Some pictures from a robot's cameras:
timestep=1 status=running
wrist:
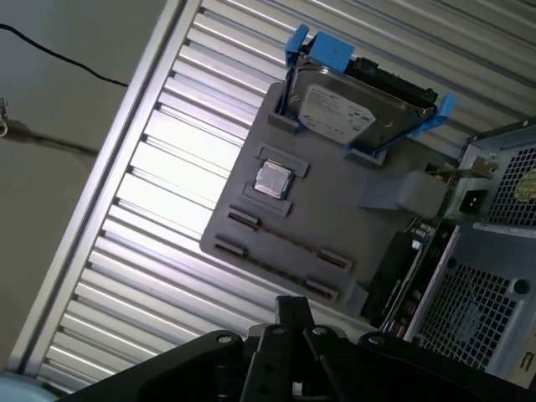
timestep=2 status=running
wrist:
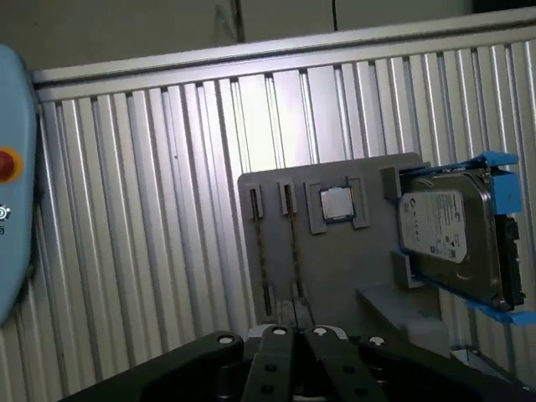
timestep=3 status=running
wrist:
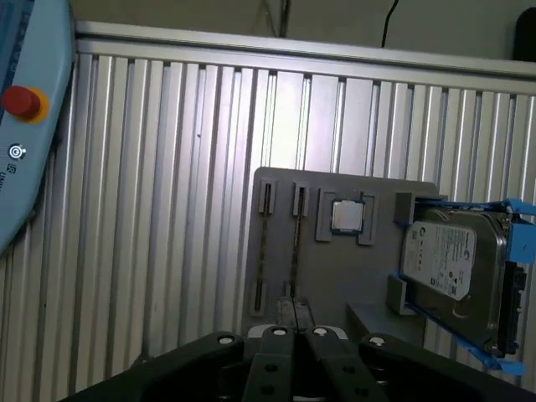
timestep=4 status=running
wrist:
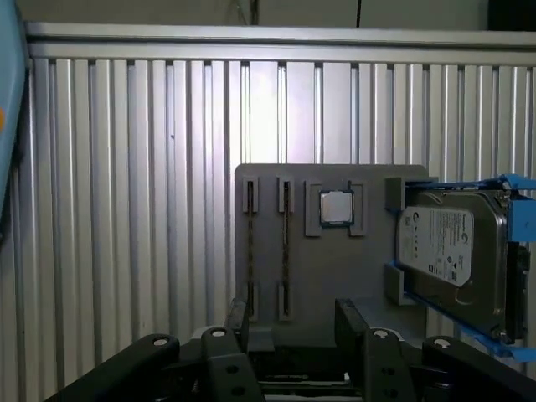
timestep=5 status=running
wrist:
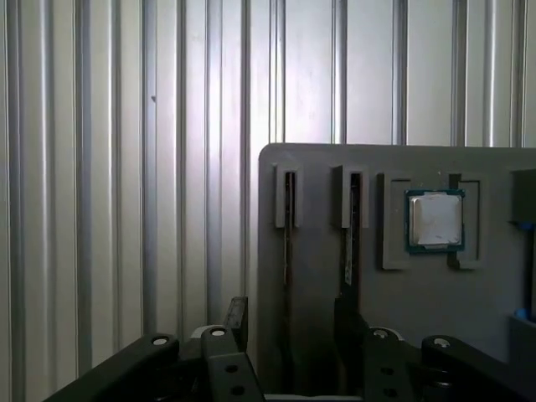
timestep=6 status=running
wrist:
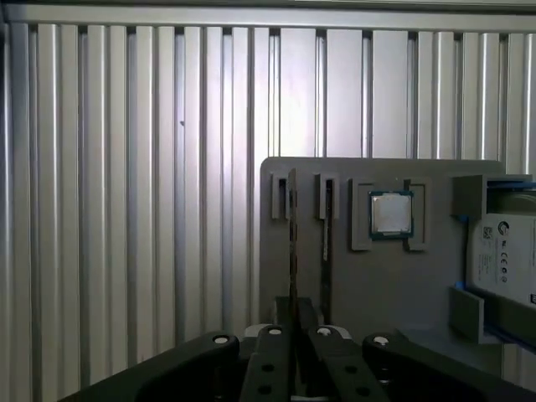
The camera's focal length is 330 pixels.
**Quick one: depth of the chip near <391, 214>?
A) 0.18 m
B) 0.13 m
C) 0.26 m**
C)

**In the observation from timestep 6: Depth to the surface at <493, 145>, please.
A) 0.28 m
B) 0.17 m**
A)

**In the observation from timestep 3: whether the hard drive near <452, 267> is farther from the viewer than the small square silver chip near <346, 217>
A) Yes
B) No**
B)

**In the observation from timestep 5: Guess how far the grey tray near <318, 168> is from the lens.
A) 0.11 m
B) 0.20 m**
B)

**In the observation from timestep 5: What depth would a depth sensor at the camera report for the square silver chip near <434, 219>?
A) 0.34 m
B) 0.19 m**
B)

